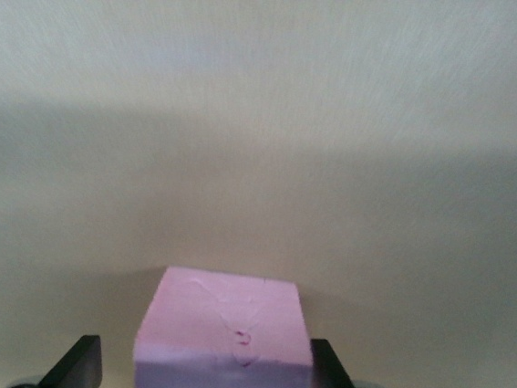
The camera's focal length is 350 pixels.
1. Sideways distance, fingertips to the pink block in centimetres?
The arm's lateral step to align the jaws with the pink block is 0.9 cm right.
